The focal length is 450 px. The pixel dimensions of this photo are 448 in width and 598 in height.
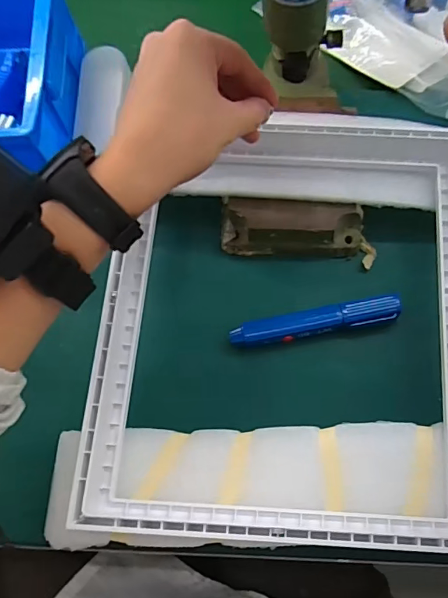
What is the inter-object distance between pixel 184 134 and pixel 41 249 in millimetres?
108

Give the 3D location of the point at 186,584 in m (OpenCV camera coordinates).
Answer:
(-0.045, 0.334, 0.488)

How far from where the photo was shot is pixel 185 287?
0.430m

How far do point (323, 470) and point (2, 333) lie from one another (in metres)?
0.219

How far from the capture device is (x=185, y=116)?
0.295 meters

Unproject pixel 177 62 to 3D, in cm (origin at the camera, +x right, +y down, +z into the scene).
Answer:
(-2.4, -13.3, 29.3)

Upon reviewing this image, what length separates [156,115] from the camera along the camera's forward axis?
29.0 centimetres

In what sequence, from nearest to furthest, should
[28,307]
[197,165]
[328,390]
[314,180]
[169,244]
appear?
[28,307]
[197,165]
[328,390]
[314,180]
[169,244]

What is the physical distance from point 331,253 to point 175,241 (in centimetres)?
14.7

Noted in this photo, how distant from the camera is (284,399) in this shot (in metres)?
0.346

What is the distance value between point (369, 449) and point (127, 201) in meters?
0.228

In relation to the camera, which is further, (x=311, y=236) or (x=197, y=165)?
(x=311, y=236)

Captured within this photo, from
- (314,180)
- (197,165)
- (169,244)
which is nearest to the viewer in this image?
(197,165)

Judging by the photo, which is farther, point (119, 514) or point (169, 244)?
point (169, 244)

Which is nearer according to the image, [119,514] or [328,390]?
[119,514]

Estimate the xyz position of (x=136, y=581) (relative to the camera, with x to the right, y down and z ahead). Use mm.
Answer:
(-104, 333, 499)

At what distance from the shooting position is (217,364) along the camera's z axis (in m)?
0.381

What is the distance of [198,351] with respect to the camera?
1.279 ft

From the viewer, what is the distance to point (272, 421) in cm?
33.4

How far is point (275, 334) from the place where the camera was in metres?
0.375

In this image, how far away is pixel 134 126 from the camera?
288 mm

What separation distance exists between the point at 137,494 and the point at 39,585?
30.5 cm

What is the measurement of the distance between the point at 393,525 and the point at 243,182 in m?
0.302
